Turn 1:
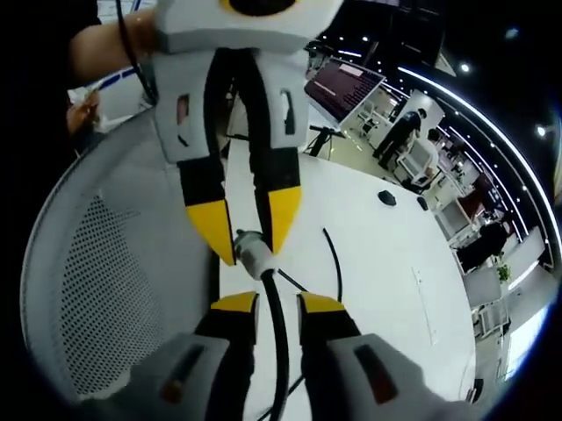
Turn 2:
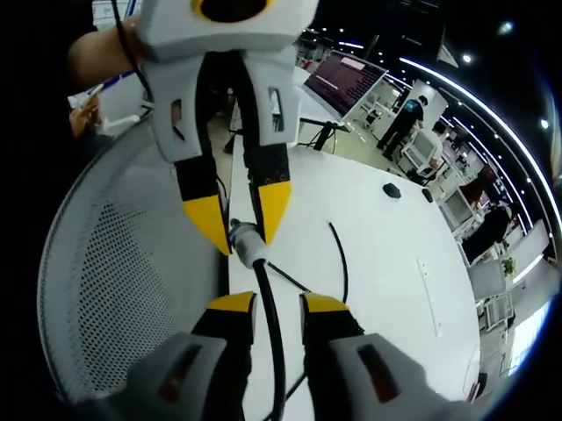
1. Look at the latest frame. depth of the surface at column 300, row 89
roughly 65.3 centimeters
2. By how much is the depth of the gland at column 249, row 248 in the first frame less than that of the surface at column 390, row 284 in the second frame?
27.4 centimeters
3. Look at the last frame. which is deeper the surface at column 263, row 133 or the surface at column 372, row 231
the surface at column 372, row 231
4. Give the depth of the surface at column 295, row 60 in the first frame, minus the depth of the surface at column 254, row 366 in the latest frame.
-14.2 centimeters
